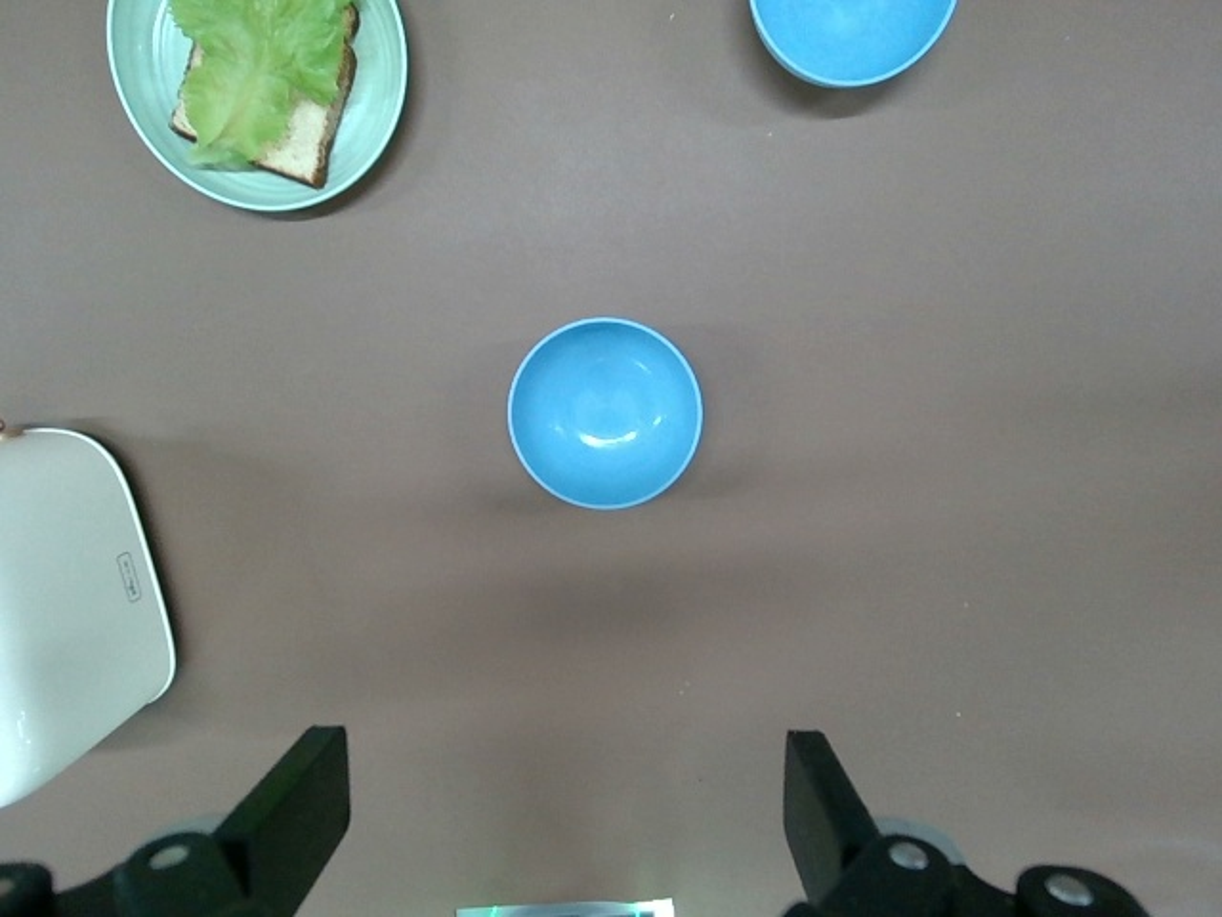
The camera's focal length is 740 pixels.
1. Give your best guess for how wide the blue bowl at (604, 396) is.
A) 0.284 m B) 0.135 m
B
